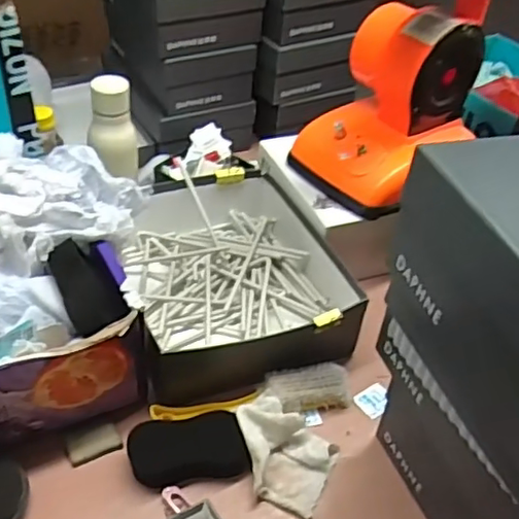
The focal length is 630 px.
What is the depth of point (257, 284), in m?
0.780
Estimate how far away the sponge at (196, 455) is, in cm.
66.5
